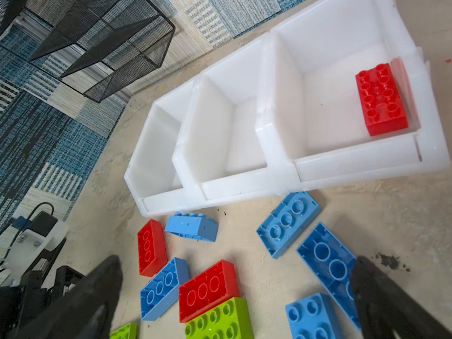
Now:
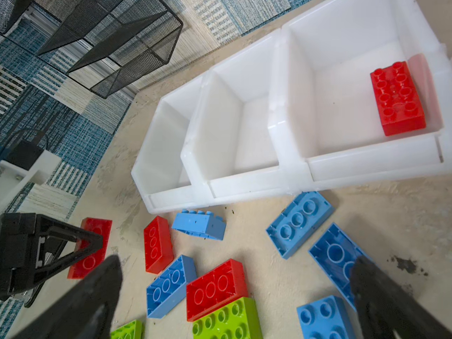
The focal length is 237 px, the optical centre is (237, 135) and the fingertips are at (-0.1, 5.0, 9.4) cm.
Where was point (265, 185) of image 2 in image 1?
[255, 187]
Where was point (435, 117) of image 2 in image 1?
[415, 118]
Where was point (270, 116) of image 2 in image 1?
[258, 119]
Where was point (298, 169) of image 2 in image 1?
[285, 170]
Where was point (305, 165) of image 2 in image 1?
[292, 166]
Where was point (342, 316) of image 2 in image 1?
[328, 312]
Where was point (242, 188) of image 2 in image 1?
[233, 190]
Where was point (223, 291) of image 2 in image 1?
[214, 292]
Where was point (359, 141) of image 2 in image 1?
[345, 141]
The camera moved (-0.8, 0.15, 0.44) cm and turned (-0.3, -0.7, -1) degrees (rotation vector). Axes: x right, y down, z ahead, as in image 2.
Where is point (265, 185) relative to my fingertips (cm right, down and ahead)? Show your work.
Same point in image 1: (255, 187)
Lens distortion: small
With the camera's turn undone = (255, 187) rotated by (0.3, 0.7, 1) degrees = (257, 186)
Shift in x = 257 - 265 = -8 px, too small to triangulate
Depth: about 23.8 cm
Right of the camera: about 2.9 cm
Down from the camera: about 4.7 cm
From the fingertips = (right, down, depth) - fingertips = (2.9, 4.7, 23.8) - (-0.1, 5.0, 9.4) = (3.0, -0.3, 14.4) cm
If I closed now, would that point be between the fingertips? no
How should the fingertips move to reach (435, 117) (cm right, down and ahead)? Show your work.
Same point in image 1: (415, 118)
Lens distortion: small
With the camera's turn undone = (415, 118) rotated by (0.3, 0.7, 1) degrees = (420, 120)
Shift in x = 420 - 435 = -15 px
Pixels from centre = 420 - 237 = 183 px
Depth = (focal length * move right - pixels from centre * move ahead) / shift = (237 * (-0.8) - 183 * 0.44) / (-15) = (-189.6 - 80.52) / (-15) = -270.12 / (-15) = 18.0 cm
Right of the camera: about 15.1 cm
Down from the camera: about -1.2 cm
From the fingertips = (right, down, depth) - fingertips = (15.1, -1.2, 18.0) - (-0.1, 5.0, 9.4) = (15.2, -6.2, 8.6) cm
If I closed now, would that point be between the fingertips? no
